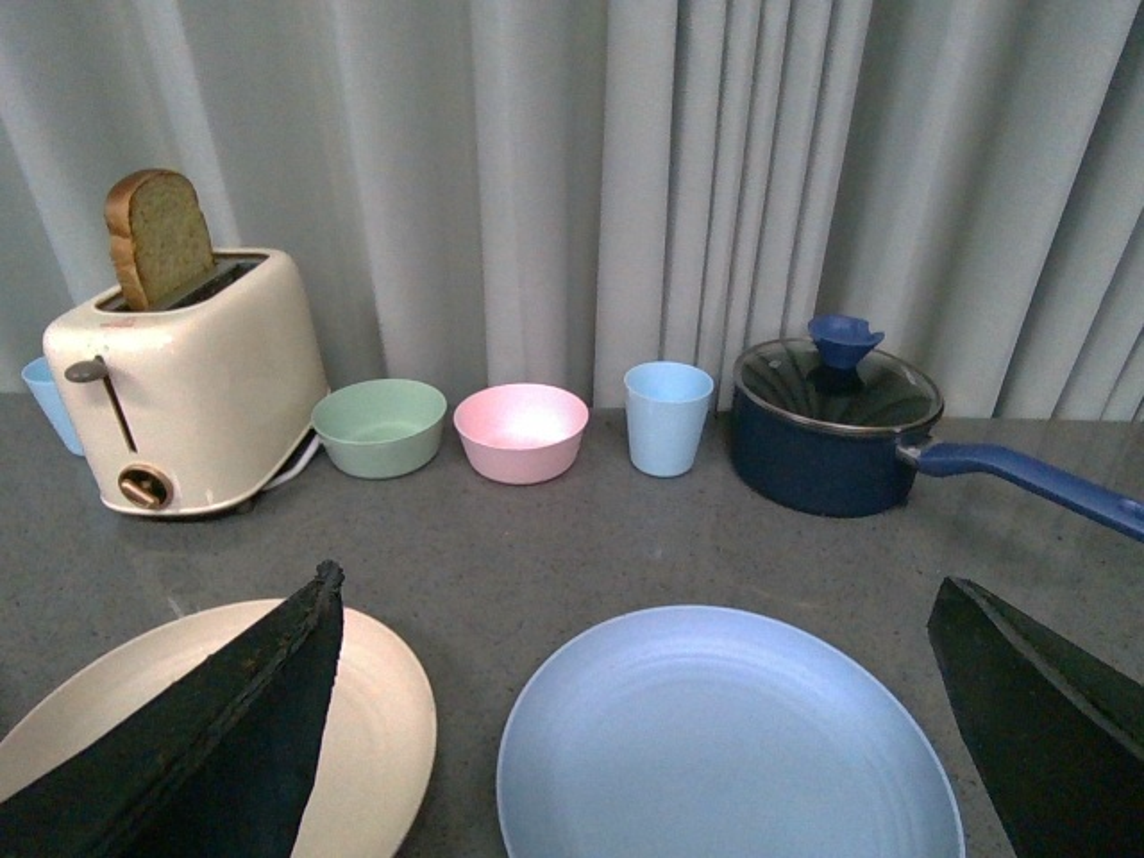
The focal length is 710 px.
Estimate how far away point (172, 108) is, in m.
0.59
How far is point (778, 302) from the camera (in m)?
0.67
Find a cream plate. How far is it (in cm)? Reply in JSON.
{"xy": [386, 706], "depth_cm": 39.3}
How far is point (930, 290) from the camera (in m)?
0.68
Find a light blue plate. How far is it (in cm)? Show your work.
Pixel: (723, 749)
Opposite edges: (504, 731), (923, 731)
Apparent size = 923 - 504 = 419 px
Real size ~ 22.0 cm
Depth = focal length * real size / apparent size = 710 * 22.0 / 419 = 37.3 cm
